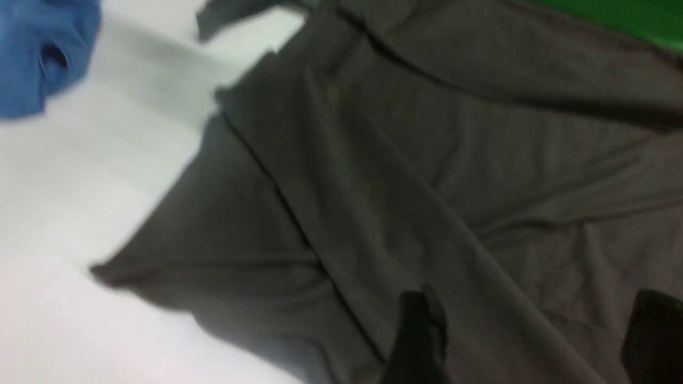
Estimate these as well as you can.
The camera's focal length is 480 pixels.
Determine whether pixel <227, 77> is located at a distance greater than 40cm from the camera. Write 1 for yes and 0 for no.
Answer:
1
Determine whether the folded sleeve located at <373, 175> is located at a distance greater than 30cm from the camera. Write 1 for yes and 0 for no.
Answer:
1
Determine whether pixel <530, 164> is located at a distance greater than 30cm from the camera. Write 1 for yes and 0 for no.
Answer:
1
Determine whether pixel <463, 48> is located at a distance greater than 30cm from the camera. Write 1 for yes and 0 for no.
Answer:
1
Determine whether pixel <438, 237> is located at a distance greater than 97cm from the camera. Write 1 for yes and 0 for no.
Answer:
0
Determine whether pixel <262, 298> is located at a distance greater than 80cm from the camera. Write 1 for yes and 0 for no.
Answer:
0
